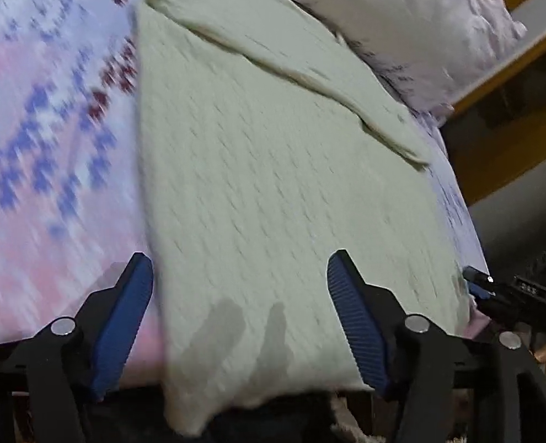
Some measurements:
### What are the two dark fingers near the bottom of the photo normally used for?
They are used for gripping and picking things up.

### From where this photo was taken, how far away is point (277, 373)? I need it in inches. A rough figure will do. Tell me briefly.
From the lens, point (277, 373) is about 6 inches away.

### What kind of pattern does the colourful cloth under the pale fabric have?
Blotchy blue and purple marks on pink

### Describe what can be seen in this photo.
A pale, cream-coloured piece of fabric lies partly folded over a colourful patterned cloth in pinks, purples and blues. Two dark gripper fingers reach in from the bottom of the view, near the lower end of the pale fabric. Part of a brown surface shows at the right side.

### Find how much deeper point (443, 127) is than the cream knit garment located at (265, 167) in this image. I need it in inches. A rough figure will do. Answer in a sentence.
Seen from the camera, point (443, 127) lies further off than the cream knit garment located at (265, 167) by about 58 inches.

